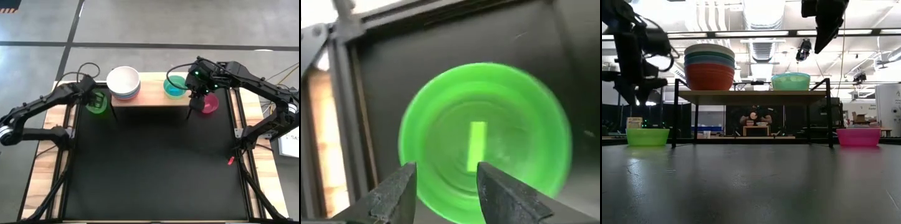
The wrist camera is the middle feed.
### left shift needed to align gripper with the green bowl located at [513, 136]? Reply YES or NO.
NO

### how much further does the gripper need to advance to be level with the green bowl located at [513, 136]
9.3 cm

